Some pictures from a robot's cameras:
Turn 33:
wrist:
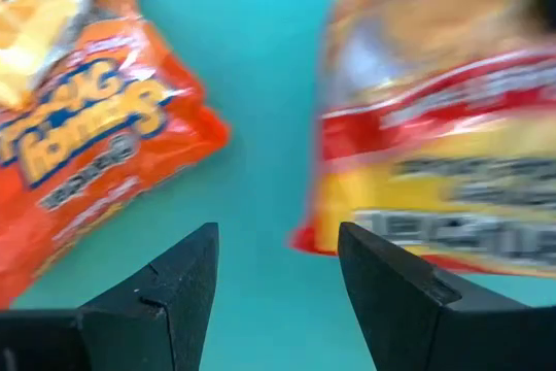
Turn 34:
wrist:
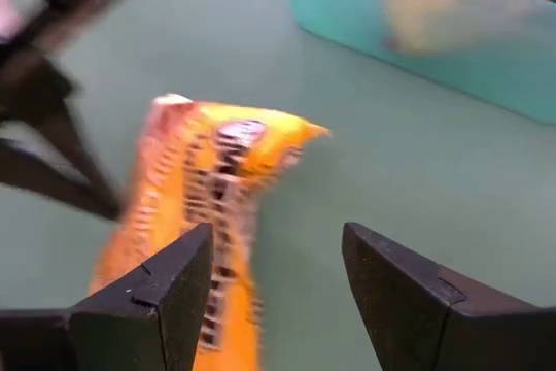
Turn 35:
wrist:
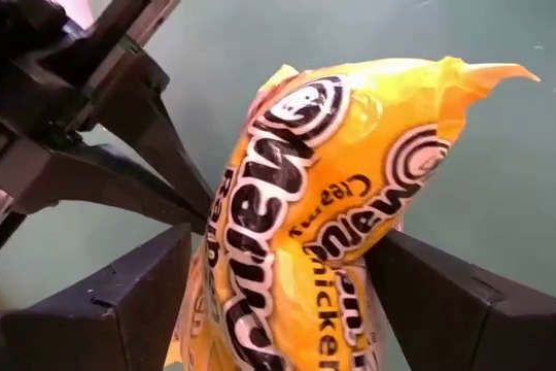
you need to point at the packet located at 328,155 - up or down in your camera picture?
up

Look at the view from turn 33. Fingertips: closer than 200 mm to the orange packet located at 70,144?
yep

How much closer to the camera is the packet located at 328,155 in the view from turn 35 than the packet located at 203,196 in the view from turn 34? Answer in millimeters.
54 mm

